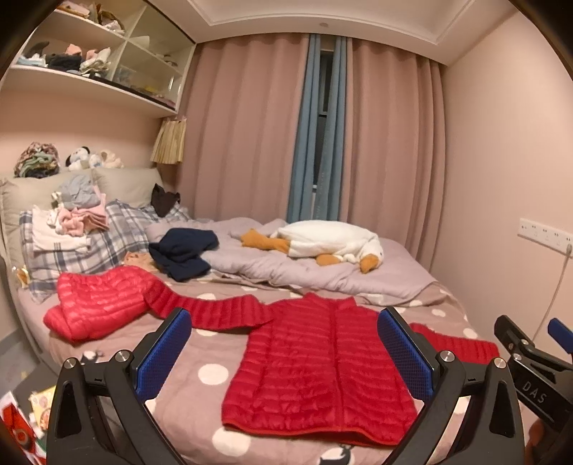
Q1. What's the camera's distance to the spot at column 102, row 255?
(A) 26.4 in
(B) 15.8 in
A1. A

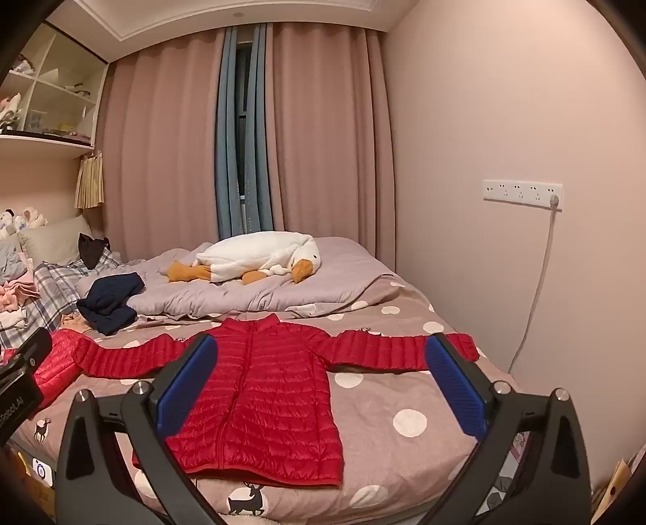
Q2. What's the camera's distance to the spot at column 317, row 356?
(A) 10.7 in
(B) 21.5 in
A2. B

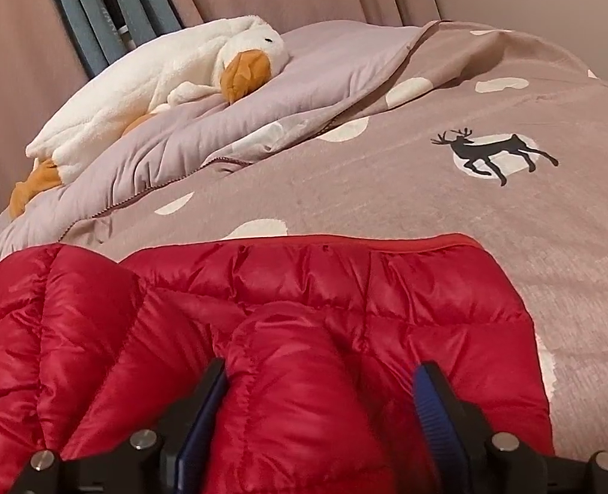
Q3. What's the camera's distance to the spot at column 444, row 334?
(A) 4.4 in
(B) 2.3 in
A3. A

